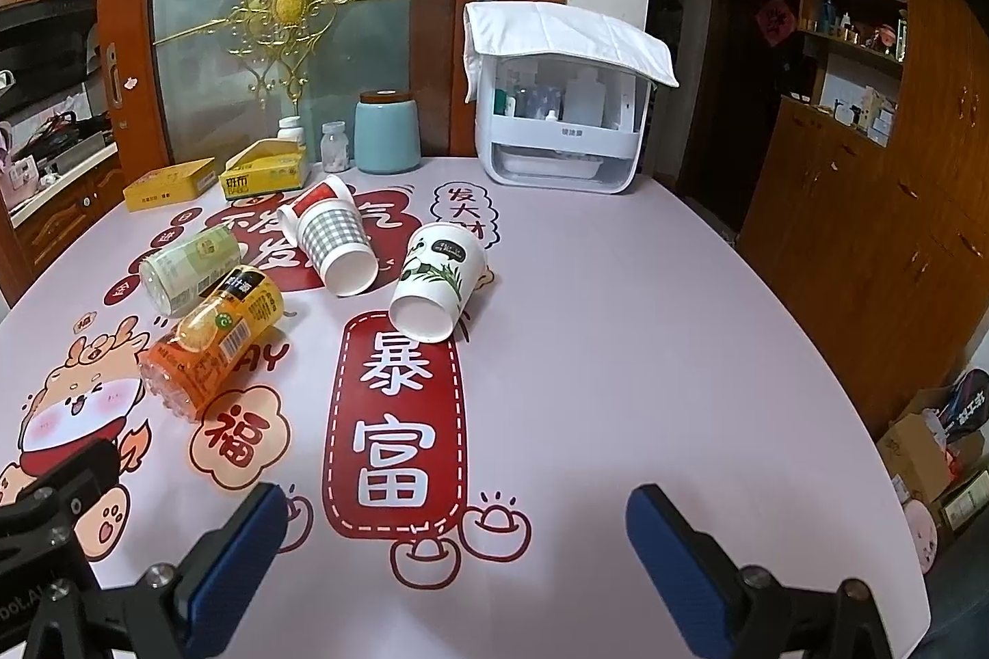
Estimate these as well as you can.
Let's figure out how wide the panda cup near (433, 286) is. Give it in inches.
2.3 in
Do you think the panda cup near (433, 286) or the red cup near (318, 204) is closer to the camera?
the panda cup
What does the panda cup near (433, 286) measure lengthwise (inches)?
4.2 in
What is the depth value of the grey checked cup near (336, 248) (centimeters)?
35.1 cm
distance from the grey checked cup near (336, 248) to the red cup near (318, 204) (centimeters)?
7.2 cm
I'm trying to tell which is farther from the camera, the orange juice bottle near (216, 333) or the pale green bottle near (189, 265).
the pale green bottle
